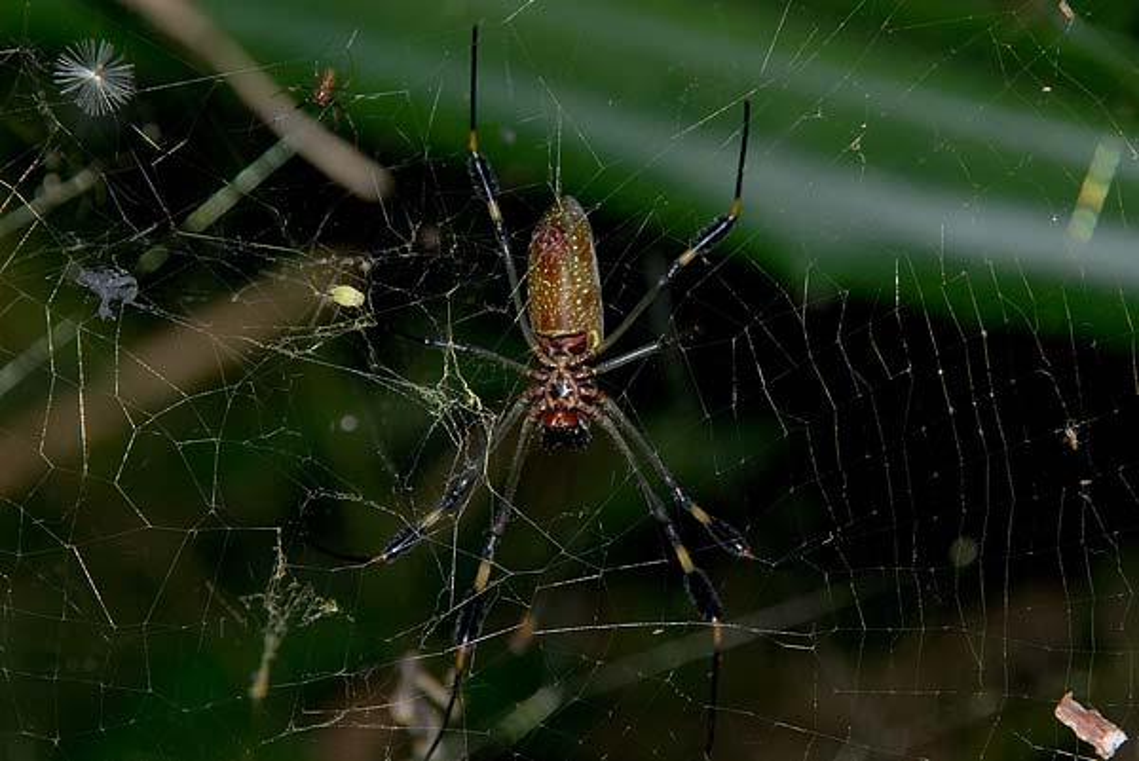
The white fluffy seed tuft appears at a camera distance of 264 mm.
The physical width of the white fluffy seed tuft comes out to 12 mm.
